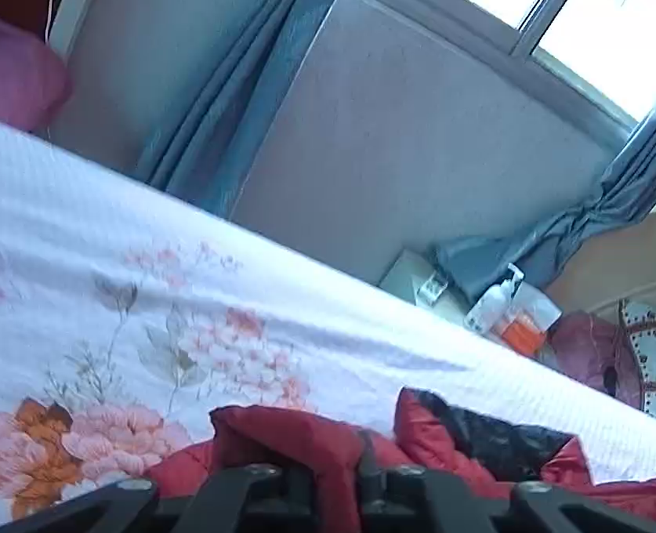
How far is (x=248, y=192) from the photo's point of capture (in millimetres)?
1340

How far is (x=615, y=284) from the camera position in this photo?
1406mm

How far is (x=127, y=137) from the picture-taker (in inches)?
47.59

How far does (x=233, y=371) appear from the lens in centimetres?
33.5

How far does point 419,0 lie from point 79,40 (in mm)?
721

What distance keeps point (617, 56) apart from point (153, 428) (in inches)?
53.67

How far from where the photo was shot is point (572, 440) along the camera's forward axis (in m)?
0.411

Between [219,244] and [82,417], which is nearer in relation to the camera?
[82,417]

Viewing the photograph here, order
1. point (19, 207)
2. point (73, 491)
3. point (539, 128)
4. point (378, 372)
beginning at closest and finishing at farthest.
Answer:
point (73, 491) < point (19, 207) < point (378, 372) < point (539, 128)

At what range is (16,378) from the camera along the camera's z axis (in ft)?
0.815

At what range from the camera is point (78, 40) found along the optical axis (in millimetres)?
1094

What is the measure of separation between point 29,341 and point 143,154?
3.230ft

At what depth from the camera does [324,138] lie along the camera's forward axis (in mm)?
1278

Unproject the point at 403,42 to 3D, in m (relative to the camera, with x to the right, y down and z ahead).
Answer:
(0.158, -0.479, 1.174)

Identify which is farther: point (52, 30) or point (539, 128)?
point (539, 128)

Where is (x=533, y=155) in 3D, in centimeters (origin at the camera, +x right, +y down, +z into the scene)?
(48.5, -26.8, 130.9)

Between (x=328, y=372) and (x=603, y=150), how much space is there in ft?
3.924

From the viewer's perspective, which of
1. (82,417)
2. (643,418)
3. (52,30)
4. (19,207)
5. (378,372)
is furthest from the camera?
(52,30)

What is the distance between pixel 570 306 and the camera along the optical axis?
4.707 ft

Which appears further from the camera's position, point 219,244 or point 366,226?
point 366,226

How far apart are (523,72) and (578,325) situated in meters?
0.670

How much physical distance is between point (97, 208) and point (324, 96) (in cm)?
91.8

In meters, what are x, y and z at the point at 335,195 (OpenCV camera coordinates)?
(0.016, -0.166, 1.355)
